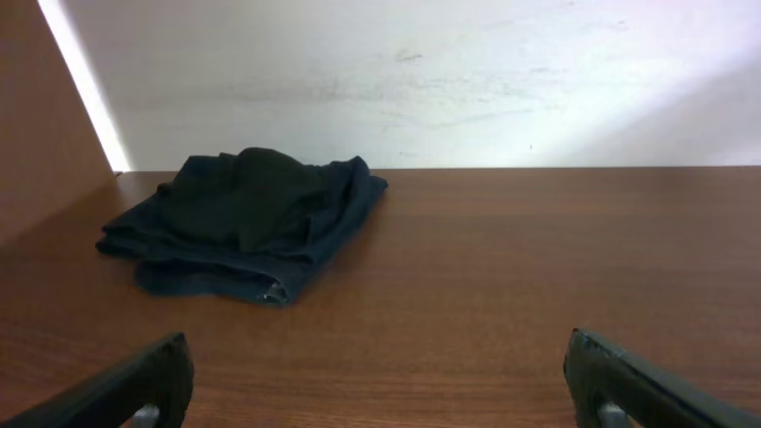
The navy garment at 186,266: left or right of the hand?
left

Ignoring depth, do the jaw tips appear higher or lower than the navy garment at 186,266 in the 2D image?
lower

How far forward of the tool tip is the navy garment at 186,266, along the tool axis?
255 millimetres

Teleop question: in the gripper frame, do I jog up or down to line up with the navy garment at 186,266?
down

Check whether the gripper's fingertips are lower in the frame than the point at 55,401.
no

